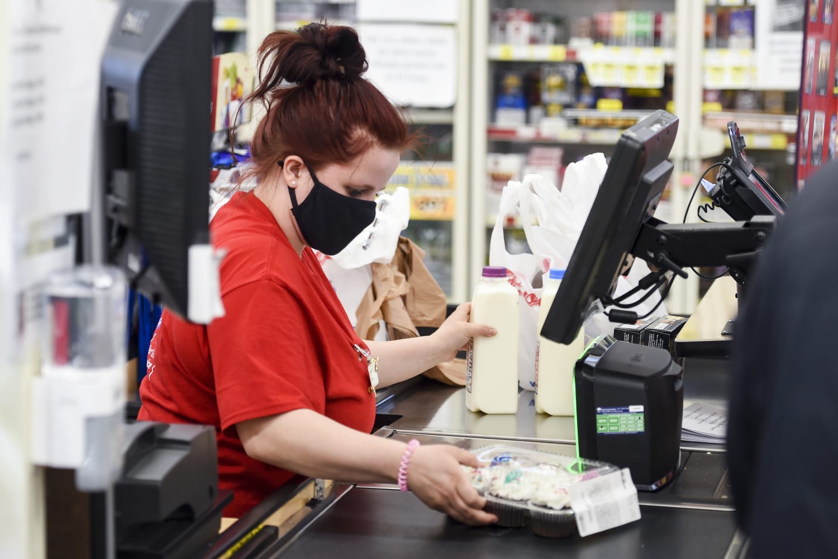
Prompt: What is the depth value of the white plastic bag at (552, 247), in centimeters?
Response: 285.9 cm.

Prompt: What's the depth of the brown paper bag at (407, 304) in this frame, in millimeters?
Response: 3141 mm.

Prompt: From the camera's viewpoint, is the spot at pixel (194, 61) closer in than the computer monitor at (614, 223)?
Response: Yes.

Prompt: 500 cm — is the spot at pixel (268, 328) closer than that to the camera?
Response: Yes.

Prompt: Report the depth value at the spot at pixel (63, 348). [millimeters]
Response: 1546 mm.

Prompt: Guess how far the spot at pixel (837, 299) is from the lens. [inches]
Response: 57.7 in.

